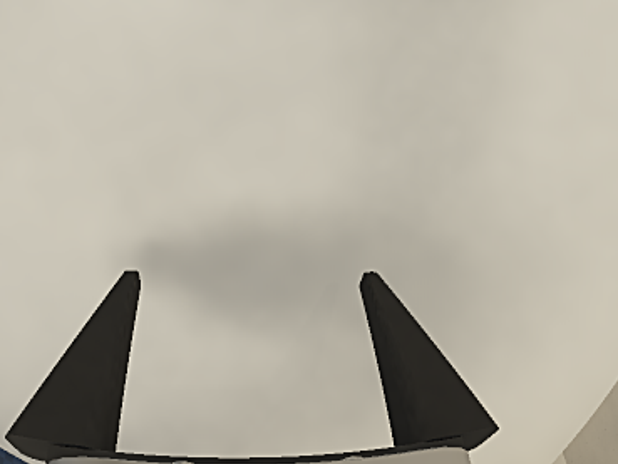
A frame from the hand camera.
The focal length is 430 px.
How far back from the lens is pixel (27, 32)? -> roughly 88 mm
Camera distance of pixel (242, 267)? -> roughly 155 mm
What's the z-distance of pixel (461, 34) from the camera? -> roughly 110 mm
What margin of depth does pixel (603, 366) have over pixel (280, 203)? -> roughly 162 mm
